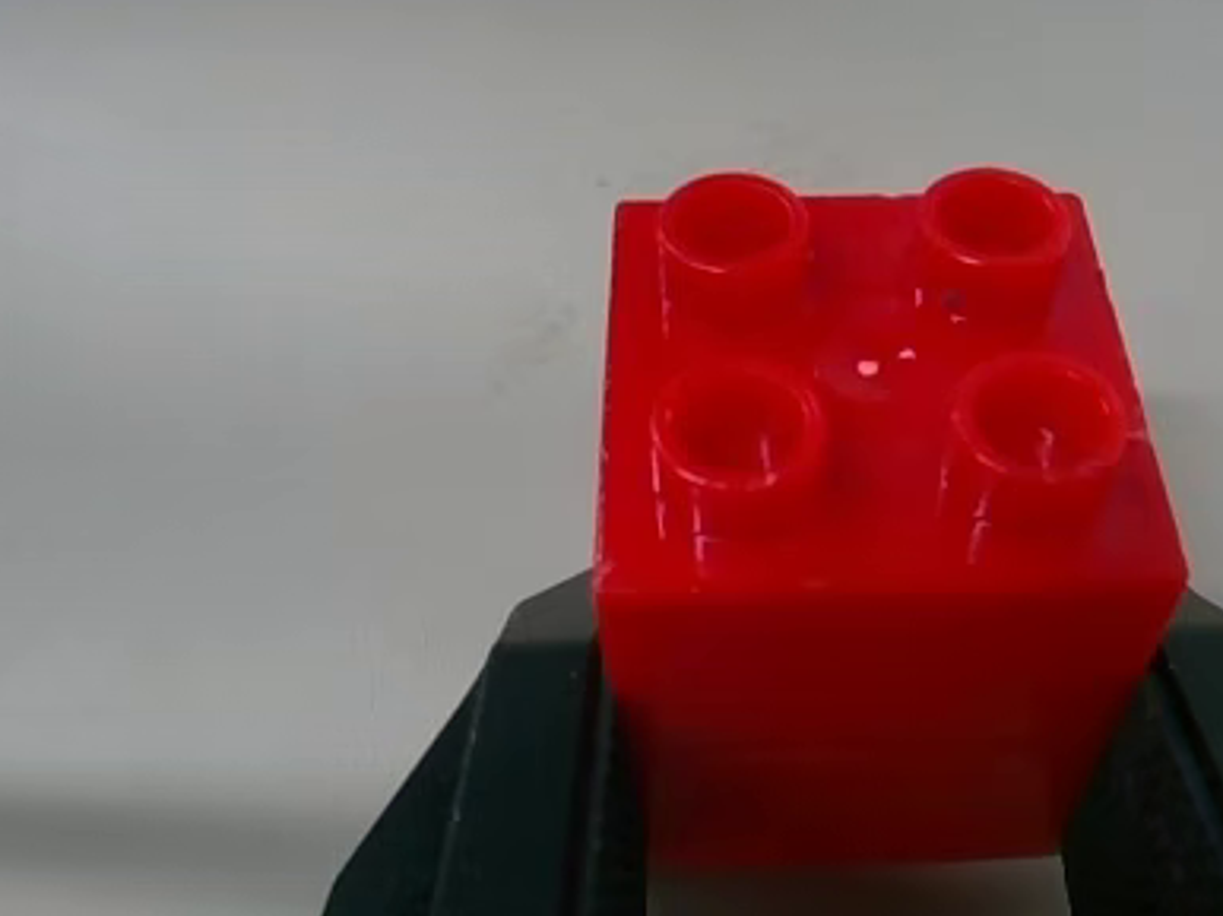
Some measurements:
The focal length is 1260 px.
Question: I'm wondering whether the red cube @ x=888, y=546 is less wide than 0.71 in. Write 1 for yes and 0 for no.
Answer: 0

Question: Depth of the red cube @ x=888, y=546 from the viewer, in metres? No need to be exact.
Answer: 0.07

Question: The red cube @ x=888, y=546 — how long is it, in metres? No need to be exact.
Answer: 0.04

